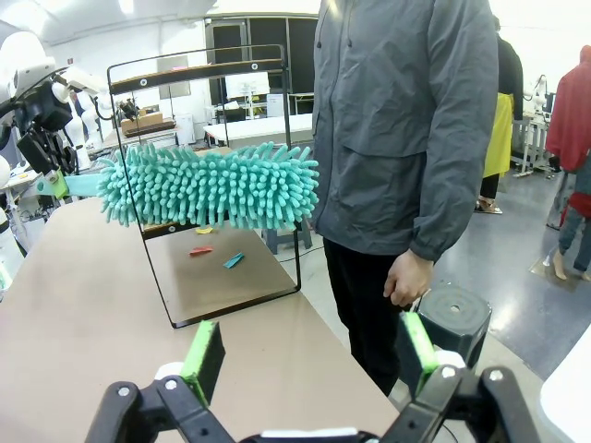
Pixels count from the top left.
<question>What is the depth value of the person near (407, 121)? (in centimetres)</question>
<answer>52.9 cm.</answer>
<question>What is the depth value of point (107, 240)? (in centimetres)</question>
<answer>71.8 cm.</answer>
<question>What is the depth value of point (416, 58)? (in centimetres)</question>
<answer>47.1 cm.</answer>
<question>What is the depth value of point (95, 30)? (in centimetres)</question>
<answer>423.3 cm.</answer>
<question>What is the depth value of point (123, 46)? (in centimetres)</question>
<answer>464.1 cm.</answer>
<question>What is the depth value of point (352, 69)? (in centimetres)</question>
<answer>54.7 cm.</answer>
